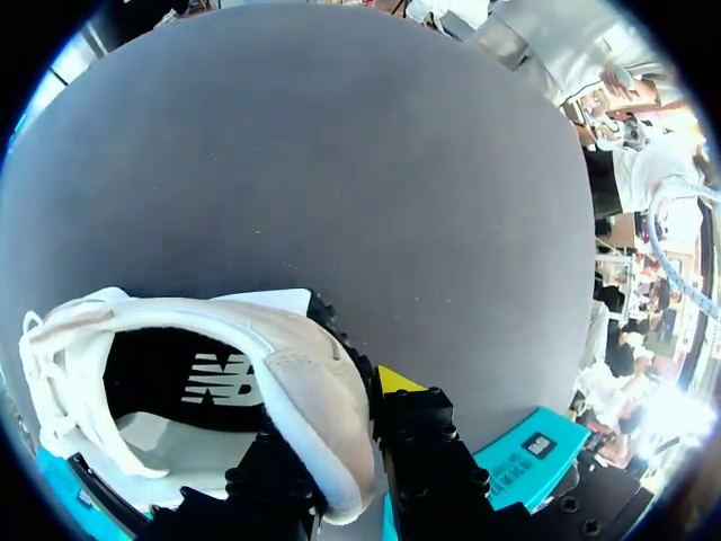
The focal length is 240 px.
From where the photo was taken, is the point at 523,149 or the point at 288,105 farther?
the point at 523,149

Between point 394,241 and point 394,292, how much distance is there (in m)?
0.042

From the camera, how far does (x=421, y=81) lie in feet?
0.612

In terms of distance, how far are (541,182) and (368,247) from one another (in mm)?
300

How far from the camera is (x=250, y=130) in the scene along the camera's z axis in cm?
14.8

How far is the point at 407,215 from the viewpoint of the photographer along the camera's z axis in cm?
19.3

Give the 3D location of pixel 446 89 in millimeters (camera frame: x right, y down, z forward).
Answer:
(101, -213, 196)

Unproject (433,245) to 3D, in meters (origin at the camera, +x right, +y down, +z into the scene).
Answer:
(0.066, -0.027, 0.203)

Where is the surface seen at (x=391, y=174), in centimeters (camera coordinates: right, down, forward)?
(2.8, -8.5, 18.6)

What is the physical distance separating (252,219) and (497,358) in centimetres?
30.4

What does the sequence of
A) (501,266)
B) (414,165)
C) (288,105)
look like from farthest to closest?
1. (501,266)
2. (414,165)
3. (288,105)

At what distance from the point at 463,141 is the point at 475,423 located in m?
0.354

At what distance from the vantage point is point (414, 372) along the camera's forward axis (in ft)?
0.689

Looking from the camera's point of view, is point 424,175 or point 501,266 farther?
point 501,266

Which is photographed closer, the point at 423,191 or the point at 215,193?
the point at 215,193

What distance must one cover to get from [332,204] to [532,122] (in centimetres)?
37.3

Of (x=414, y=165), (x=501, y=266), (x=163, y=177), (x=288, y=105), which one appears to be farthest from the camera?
(x=501, y=266)

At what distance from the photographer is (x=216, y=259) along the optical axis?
15.1cm

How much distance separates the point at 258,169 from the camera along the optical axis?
154 mm

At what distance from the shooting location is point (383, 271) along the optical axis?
0.191 m

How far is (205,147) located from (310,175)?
0.300 ft

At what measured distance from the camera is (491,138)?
0.220 meters

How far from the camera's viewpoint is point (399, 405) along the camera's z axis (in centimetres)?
8.1
